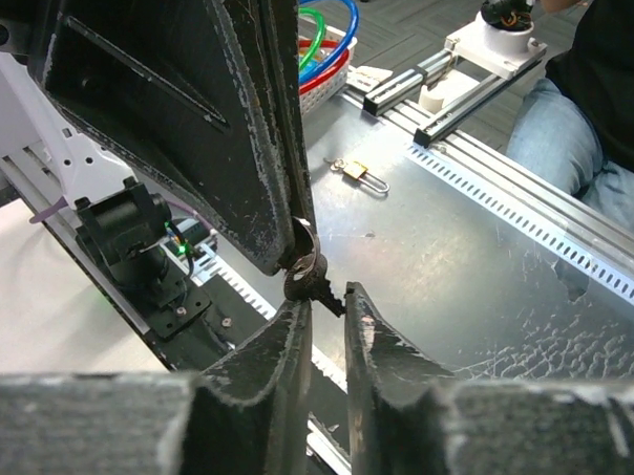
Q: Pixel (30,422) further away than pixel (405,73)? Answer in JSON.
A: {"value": false}
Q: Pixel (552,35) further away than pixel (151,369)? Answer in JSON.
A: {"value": true}
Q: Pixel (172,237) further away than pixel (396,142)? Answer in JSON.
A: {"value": false}
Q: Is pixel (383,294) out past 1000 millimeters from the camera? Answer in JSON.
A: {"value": false}
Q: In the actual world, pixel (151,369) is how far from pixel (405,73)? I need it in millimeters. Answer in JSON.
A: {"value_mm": 648}
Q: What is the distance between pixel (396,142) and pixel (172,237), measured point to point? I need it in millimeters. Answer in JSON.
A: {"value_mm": 381}
